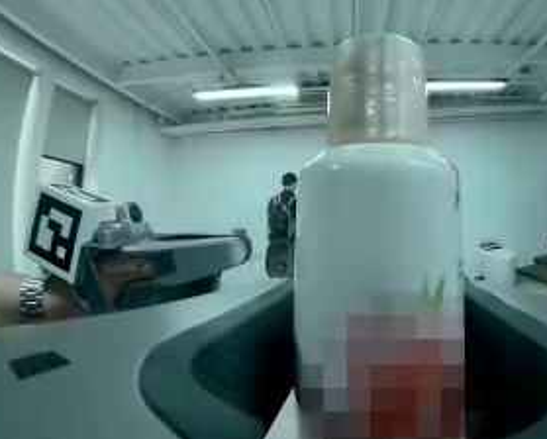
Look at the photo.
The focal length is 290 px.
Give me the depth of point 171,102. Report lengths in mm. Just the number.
3847
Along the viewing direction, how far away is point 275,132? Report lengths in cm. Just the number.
402.8
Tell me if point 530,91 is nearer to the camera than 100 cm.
No
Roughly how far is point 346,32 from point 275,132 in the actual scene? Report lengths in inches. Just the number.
78.9
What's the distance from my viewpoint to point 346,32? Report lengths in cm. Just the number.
214.7
